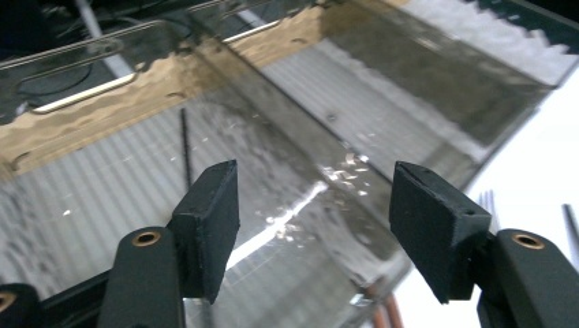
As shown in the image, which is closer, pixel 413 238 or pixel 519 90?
pixel 413 238

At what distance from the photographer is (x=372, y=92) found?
0.33 m

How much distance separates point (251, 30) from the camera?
32.2 centimetres

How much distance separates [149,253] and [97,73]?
234 millimetres

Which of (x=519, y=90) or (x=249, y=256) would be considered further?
(x=519, y=90)

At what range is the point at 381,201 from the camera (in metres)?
0.18

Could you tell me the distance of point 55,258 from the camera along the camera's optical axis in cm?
19.9

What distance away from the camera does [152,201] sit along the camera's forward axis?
229 millimetres

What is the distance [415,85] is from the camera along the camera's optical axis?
30.2cm

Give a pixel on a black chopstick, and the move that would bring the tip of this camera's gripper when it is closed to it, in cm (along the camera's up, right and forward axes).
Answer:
(185,146), offset (2.2, -10.2, 14.9)

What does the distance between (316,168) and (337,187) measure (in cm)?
1.7

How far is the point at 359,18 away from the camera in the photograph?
32.0 centimetres

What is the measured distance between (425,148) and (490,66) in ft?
0.29

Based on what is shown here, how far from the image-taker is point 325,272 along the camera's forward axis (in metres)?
0.21

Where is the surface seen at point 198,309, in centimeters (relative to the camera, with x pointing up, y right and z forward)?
(-9.3, -5.8, 18.9)

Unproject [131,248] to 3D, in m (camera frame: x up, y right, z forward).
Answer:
(-0.018, -0.034, 0.063)

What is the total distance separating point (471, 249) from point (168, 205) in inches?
8.22

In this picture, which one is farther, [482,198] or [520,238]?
[482,198]
